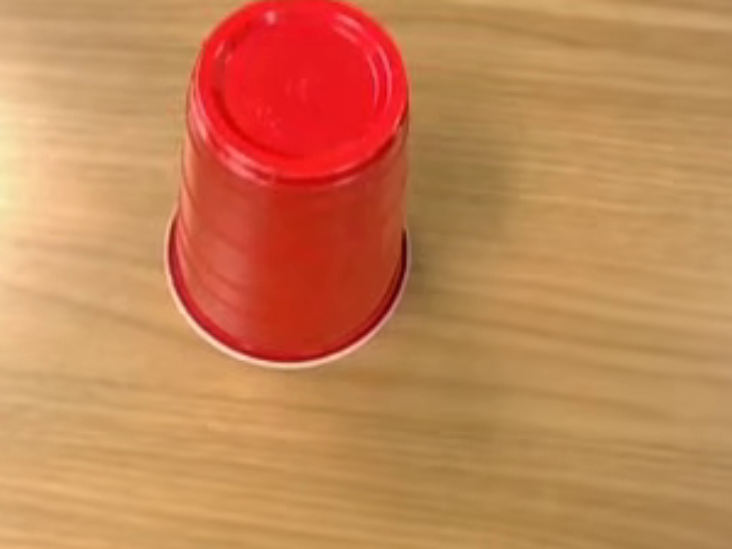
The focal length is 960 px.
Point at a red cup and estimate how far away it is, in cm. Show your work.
Location: (287, 251)
Opposite edges: (182, 181), (405, 181)
Span in pixels = 405 - 182 = 223 px
Real span: about 7.0 cm
Depth = focal length * real span / span in pixels = 960 * 7.0 / 223 = 30.1 cm
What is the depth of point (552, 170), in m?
0.395
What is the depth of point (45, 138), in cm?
39.3
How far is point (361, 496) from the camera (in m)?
0.356
